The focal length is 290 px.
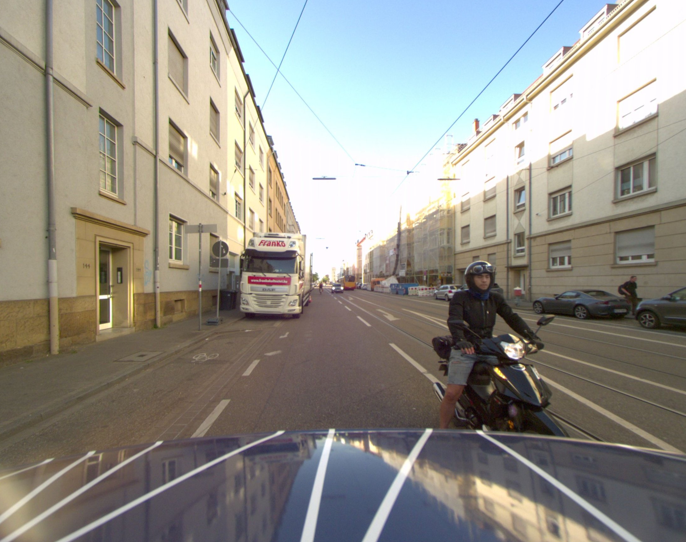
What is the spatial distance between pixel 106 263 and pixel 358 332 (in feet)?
24.6

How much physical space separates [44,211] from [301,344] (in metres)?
5.97

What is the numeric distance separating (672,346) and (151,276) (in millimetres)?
14632

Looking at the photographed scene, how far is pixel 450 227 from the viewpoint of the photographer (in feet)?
104

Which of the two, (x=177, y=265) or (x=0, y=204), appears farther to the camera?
(x=177, y=265)

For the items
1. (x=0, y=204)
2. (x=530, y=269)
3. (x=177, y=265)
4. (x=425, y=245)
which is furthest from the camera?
(x=425, y=245)

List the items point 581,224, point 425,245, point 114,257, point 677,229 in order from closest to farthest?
point 114,257 → point 677,229 → point 581,224 → point 425,245

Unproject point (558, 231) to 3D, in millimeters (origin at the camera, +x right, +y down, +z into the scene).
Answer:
(13141, -2338, 18293)

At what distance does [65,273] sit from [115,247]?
1572 millimetres

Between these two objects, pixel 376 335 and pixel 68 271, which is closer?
pixel 68 271

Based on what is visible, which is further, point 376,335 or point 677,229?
point 677,229

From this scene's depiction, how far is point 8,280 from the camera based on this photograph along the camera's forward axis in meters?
4.63

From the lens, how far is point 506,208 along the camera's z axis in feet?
77.1

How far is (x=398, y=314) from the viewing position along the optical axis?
14537mm

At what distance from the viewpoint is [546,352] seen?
215 centimetres

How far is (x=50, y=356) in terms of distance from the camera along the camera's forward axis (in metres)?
5.14

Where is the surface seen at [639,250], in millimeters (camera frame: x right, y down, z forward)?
(13795, -927, 14090)

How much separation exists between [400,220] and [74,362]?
4379 centimetres

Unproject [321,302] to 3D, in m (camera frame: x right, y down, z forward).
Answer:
(-1.84, 2.68, 23.63)

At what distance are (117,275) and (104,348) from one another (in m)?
2.04

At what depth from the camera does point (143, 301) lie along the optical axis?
826cm

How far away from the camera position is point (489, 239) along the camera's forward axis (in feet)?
84.0

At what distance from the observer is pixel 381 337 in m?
8.54
